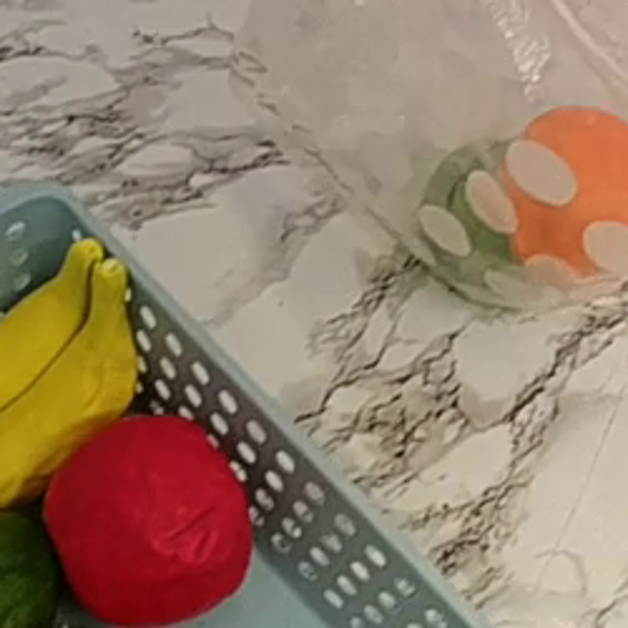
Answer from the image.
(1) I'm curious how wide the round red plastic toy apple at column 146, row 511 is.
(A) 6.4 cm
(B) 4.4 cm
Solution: A
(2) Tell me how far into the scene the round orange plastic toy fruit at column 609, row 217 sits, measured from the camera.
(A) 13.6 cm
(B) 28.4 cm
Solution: B
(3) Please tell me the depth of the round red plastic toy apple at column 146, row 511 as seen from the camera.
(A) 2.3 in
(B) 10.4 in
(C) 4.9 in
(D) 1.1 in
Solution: B
